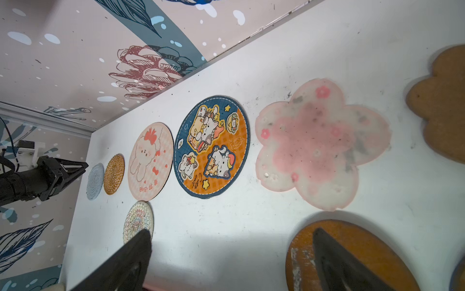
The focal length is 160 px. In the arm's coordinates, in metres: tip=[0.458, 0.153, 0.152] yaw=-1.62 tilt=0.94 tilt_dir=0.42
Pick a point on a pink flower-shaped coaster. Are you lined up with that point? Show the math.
Pink flower-shaped coaster: at (320, 150)
Spot straight below the gripper: (289, 221)
Error right in the picture: about 0.047 m
Error up in the picture: about 0.077 m
Picture right, in the arm's axes = (cos(yaw), sin(yaw)) = (cos(-1.62), sin(-1.62)) = (-0.049, -0.999)
Picture up, in the arm's axes = (-sin(yaw), cos(yaw)) = (0.999, -0.049)
Move = error right * picture right + error up * picture up = 0.047 * (-0.049, -0.999) + 0.077 * (0.999, -0.049) = (0.075, -0.051) m
Target = tip + move = (0.458, 0.153) + (0.075, -0.051) = (0.533, 0.102) m
Distance to move = sqrt(0.075^2 + (-0.051)^2) = 0.091 m
Lined up (within 0.02 m)? 0.091 >= 0.02, so no
